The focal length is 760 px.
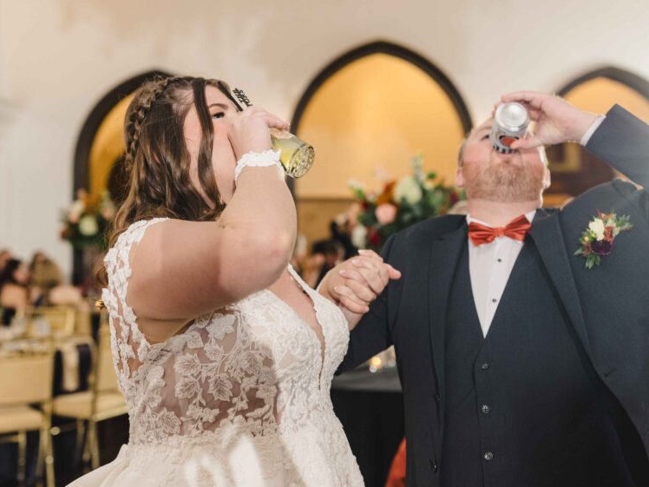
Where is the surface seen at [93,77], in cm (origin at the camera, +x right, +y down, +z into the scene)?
(-264, -190, 894)

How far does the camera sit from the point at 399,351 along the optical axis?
82.9 inches

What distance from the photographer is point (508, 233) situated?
2068mm

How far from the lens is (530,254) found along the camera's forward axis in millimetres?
2037

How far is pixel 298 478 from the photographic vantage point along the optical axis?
150 cm

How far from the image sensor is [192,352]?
1.44 meters

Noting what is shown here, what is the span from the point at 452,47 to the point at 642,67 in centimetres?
211

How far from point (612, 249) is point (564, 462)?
0.56m

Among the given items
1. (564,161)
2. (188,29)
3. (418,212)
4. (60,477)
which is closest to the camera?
(418,212)

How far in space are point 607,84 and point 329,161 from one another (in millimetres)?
4194

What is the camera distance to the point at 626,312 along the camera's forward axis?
6.15ft

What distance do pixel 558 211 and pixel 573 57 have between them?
22.3ft

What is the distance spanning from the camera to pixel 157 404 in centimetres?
146

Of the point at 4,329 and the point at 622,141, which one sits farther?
the point at 4,329

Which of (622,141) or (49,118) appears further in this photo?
(49,118)

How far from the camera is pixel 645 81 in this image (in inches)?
323

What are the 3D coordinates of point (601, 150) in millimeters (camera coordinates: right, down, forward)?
(711, -238, 1929)

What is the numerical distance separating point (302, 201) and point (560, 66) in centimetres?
422

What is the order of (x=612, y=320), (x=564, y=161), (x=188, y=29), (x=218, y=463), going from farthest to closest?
(x=564, y=161), (x=188, y=29), (x=612, y=320), (x=218, y=463)

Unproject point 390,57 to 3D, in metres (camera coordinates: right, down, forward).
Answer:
(0.75, -2.10, 8.65)

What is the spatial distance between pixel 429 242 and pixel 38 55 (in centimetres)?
802

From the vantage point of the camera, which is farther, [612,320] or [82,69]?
[82,69]

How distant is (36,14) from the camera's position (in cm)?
906
